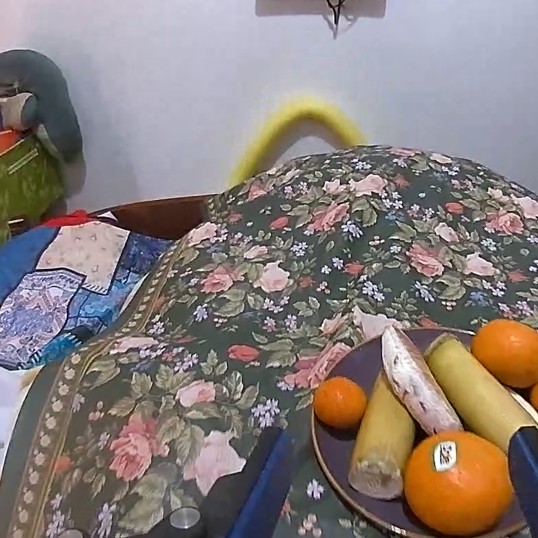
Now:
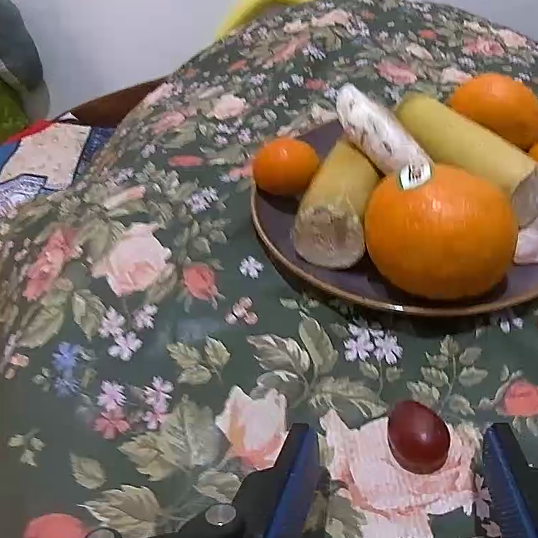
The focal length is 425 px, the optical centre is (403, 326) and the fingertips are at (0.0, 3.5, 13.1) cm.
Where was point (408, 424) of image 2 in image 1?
out of view
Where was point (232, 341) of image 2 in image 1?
out of view
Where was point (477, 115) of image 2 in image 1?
[495, 365]
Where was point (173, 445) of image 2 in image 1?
out of view
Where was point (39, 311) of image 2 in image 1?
[138, 499]
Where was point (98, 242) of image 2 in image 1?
[183, 445]
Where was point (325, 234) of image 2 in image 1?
[374, 479]
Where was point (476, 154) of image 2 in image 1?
[490, 412]
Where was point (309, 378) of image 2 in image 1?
out of view
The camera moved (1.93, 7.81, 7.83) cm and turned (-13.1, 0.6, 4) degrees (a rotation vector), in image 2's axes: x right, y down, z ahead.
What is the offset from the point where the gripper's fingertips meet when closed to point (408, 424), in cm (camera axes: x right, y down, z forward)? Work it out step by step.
Match in image 1: out of view, so can't triangulate
Depth ≈ 14.4 cm
Right of the camera = (x − centre x) × depth / focal length = (408 − 403) × 14.4 / 425 = 0.2 cm
Down from the camera = (y − centre y) × depth / focal length = (424 − 326) × 14.4 / 425 = 3.3 cm
Offset = (right, down, depth) − fingertips = (0.2, 3.3, 14.4) − (0.0, 3.5, 13.1) = (0.2, -0.2, 1.3) cm
If I closed now, would that point be between the fingertips? maybe
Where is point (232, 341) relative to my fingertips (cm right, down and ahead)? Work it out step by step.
Match in image 1: out of view, so can't triangulate
Depth ≈ 17.4 cm
Right of the camera ≈ -7.4 cm
Down from the camera ≈ 0.7 cm
Offset = (right, down, depth) − fingertips = (-7.4, 0.7, 17.4) − (0.0, 3.5, 13.1) = (-7.4, -2.8, 4.3) cm
If I closed now, would that point be between the fingertips? no
